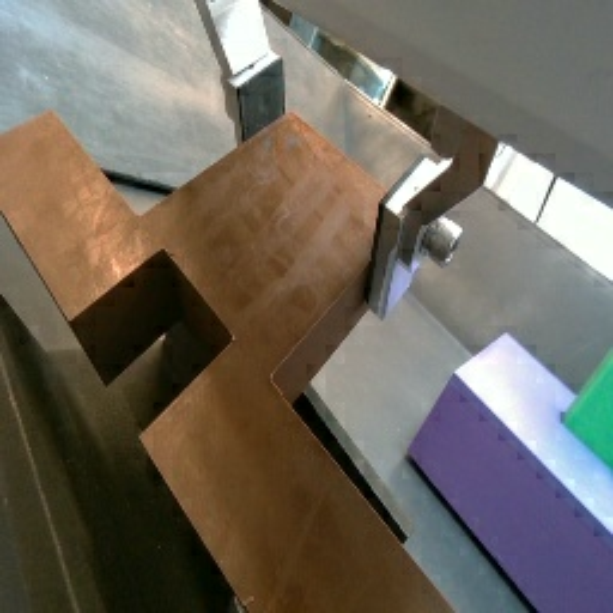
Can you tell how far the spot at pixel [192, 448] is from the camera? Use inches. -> That's 3.3 inches.
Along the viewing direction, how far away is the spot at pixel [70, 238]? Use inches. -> Depth: 4.2 inches.
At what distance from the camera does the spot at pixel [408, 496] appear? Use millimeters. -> Roughly 211 millimeters.
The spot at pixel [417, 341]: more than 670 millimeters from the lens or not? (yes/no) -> no
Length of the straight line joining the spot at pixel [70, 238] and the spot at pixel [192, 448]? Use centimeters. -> Approximately 6.1 centimeters.
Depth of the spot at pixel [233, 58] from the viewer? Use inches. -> That's 5.0 inches.
